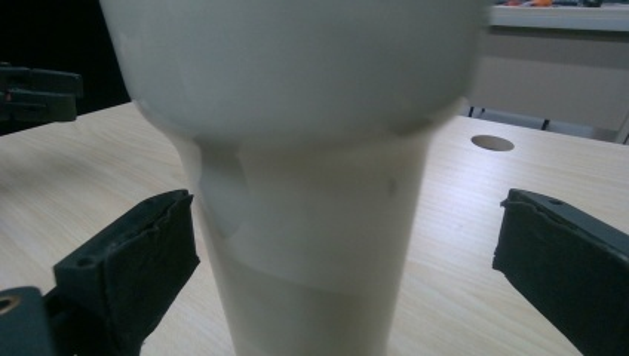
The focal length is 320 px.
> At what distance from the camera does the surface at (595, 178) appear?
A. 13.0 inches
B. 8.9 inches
A
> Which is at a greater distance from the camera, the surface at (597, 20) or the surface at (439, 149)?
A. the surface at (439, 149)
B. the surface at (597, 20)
B
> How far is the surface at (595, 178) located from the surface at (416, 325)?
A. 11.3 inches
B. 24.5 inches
A
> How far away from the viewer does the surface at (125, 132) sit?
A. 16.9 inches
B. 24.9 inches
A
